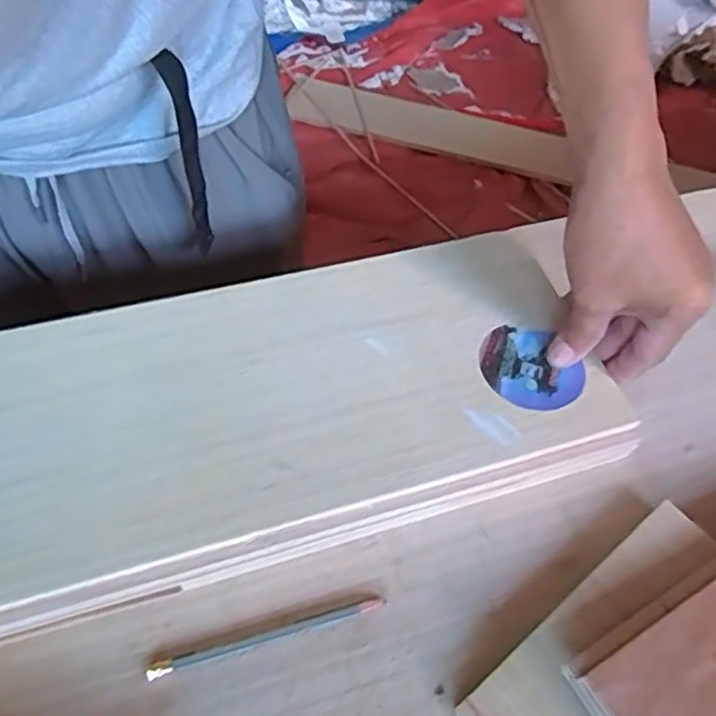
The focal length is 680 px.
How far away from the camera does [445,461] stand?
41.9 cm

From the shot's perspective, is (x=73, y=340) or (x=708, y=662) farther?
(x=73, y=340)

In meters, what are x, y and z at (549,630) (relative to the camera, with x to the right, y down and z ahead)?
(0.106, 0.152, 0.379)

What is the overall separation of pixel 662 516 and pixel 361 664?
0.21m

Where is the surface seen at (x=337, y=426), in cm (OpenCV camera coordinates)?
(-1.3, 4.3, 42.5)

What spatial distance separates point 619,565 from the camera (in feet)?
1.33

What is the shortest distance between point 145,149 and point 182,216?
71 mm

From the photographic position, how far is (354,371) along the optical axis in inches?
17.71

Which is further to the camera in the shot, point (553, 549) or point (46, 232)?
point (46, 232)

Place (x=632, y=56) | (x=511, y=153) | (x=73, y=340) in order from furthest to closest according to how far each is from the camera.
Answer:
1. (x=511, y=153)
2. (x=73, y=340)
3. (x=632, y=56)

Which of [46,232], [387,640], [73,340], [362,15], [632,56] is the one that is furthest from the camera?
[362,15]

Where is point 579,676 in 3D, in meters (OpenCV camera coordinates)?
(0.113, 0.164, 0.349)

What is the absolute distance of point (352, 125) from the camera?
6.086 feet

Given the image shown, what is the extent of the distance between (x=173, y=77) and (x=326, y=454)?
26.0cm

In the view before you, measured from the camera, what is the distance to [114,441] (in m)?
0.40

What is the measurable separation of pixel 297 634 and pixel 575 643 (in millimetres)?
154

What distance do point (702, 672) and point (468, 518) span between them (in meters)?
0.15

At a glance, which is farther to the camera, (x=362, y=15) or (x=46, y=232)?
(x=362, y=15)

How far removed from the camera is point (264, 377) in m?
0.44

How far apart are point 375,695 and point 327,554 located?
0.271ft

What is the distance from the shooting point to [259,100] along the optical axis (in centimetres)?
56.1

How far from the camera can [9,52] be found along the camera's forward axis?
31.1 centimetres

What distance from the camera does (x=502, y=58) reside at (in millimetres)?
2118
